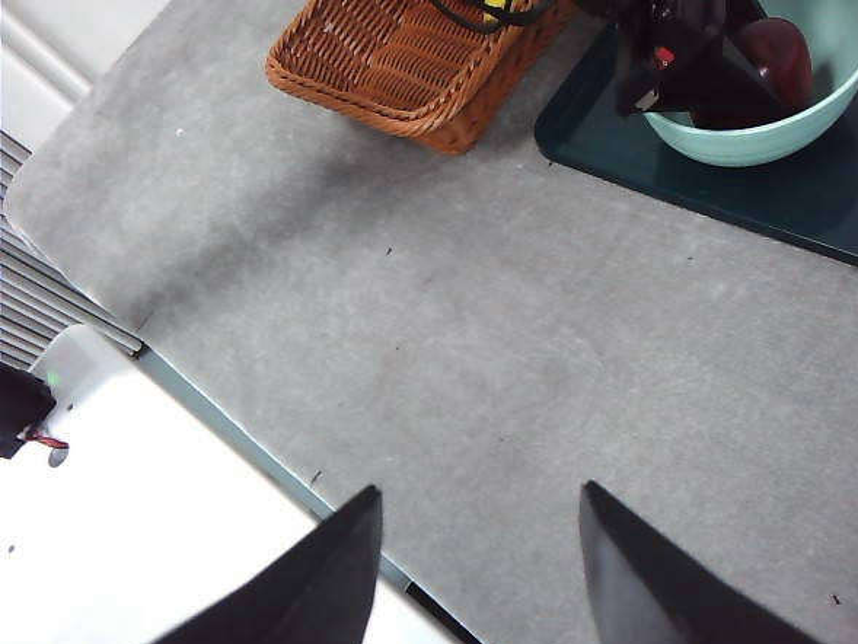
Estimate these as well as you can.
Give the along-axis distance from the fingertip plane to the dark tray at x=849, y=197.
238 mm
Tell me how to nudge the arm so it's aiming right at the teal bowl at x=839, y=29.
right by 185 mm; up by 102 mm
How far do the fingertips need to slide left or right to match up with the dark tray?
right by 190 mm
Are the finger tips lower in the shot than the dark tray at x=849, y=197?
yes
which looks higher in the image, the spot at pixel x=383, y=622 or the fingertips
the fingertips
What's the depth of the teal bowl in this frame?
338 mm
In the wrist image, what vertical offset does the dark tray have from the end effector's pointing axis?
up by 22 mm
